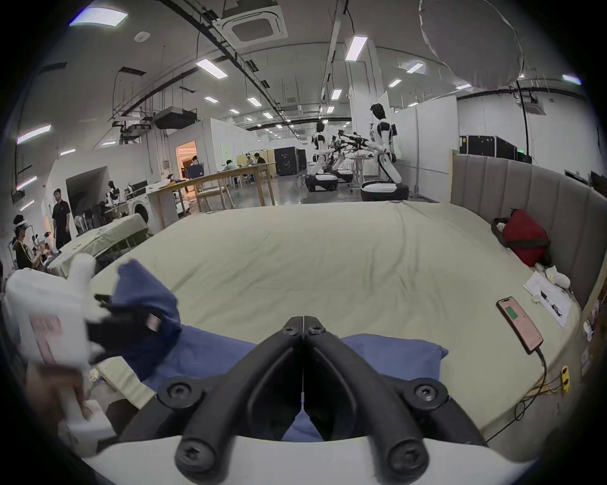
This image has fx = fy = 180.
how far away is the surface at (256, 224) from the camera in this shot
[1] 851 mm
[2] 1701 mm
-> 1
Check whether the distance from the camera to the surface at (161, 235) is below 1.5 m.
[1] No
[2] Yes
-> 2
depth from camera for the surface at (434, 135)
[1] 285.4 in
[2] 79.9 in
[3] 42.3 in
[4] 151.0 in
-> 2
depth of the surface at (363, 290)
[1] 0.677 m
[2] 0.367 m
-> 2
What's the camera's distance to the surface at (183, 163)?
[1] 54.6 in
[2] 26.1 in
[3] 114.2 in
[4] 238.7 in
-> 4
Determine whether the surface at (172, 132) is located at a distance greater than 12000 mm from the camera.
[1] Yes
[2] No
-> 2
